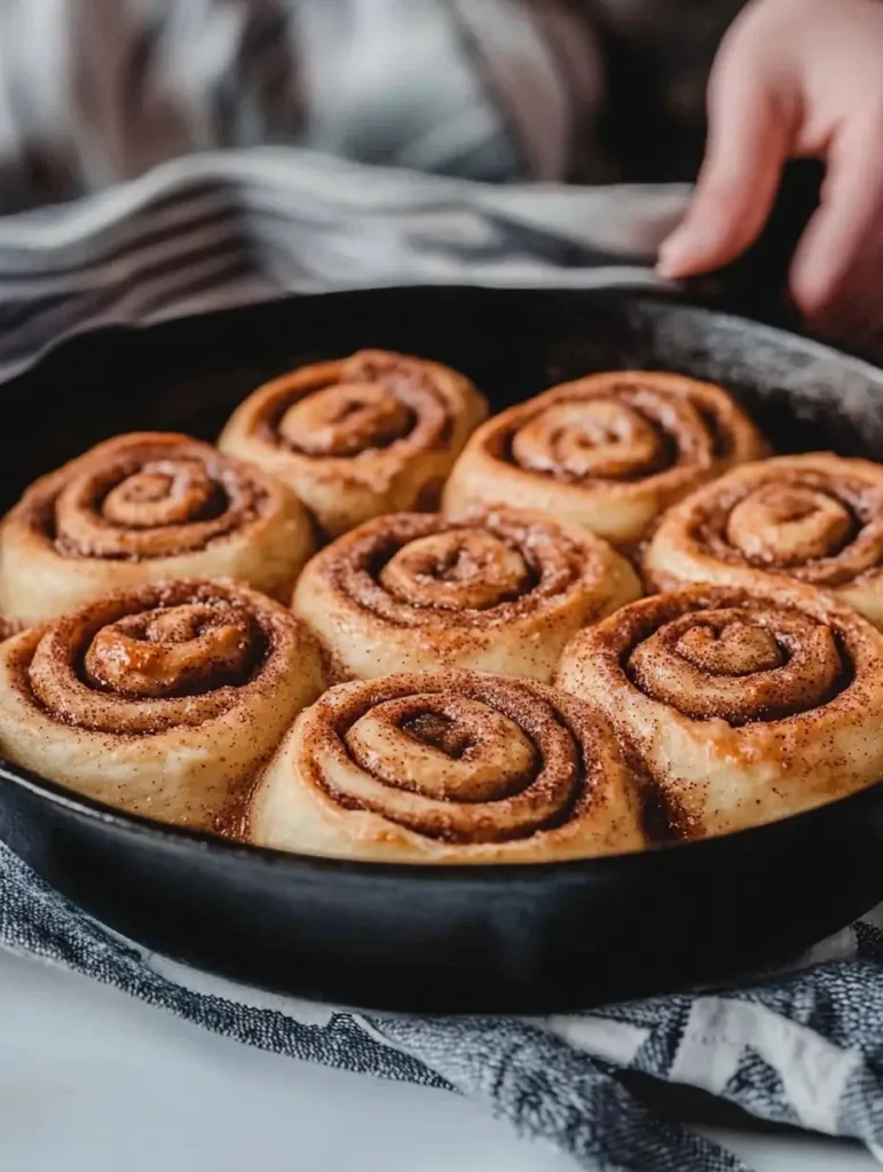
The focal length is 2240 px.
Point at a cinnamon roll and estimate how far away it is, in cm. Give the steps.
Location: (448, 774)
Edge pixels: (261, 777), (628, 777)
Span in the image = 628 − 261 = 367 px
Physical span ≈ 8.0 cm
Distance = focal length × physical span ÷ span in the image = 2240 × 8.0 ÷ 367 = 48.8 cm
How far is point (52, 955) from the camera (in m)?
0.498
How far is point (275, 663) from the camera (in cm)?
53.2
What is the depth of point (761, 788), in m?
0.494
